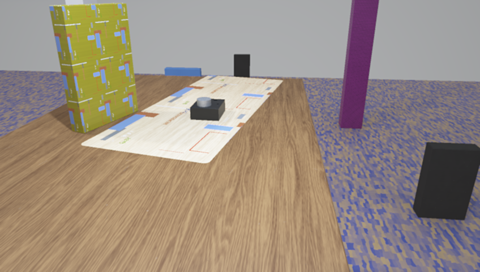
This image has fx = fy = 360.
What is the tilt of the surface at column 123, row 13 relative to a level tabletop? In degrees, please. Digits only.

90

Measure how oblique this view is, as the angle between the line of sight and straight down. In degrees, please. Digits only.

68

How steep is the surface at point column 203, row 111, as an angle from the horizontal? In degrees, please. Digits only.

90

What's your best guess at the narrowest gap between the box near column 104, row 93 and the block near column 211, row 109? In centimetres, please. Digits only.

13.8

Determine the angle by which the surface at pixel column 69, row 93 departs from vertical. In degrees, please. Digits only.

0

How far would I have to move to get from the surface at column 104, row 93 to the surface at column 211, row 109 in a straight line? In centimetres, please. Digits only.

22.2

